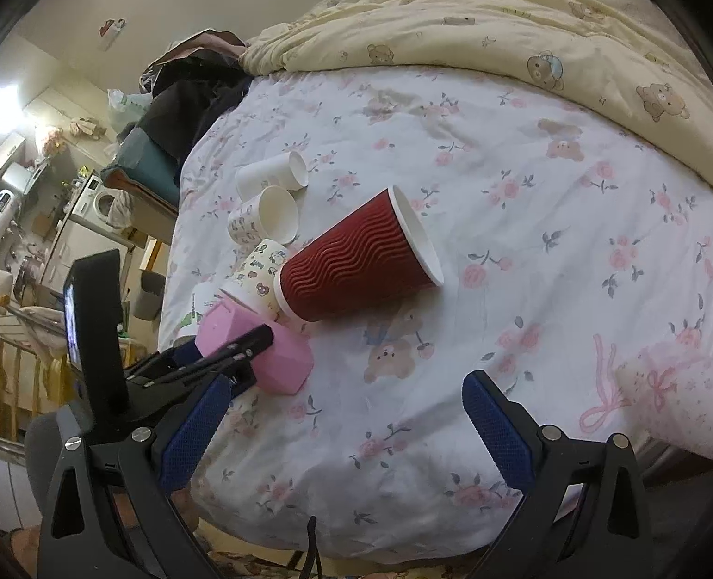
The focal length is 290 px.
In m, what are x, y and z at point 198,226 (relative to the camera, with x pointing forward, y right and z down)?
(0.447, -0.283, -0.115)

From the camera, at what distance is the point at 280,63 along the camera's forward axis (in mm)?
594

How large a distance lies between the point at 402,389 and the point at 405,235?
0.12 m

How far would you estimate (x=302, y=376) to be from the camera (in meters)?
0.25

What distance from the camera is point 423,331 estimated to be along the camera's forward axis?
0.22 metres

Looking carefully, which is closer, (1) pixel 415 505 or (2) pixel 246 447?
(1) pixel 415 505

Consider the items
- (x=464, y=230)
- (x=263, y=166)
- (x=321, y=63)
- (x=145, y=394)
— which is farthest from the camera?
(x=321, y=63)

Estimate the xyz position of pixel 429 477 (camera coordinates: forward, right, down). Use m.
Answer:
(0.167, 0.054, 0.134)

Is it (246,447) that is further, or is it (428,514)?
(246,447)

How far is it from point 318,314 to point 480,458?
0.566 ft

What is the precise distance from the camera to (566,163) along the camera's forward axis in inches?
7.85

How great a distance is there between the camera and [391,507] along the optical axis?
17.1 centimetres

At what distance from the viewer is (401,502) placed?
0.554ft

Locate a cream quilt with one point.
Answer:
(496, 27)

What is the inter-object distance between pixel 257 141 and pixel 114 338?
0.50 m

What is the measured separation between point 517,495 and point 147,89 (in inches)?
64.62

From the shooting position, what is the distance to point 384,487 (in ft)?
0.58

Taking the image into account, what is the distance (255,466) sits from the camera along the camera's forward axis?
231 millimetres
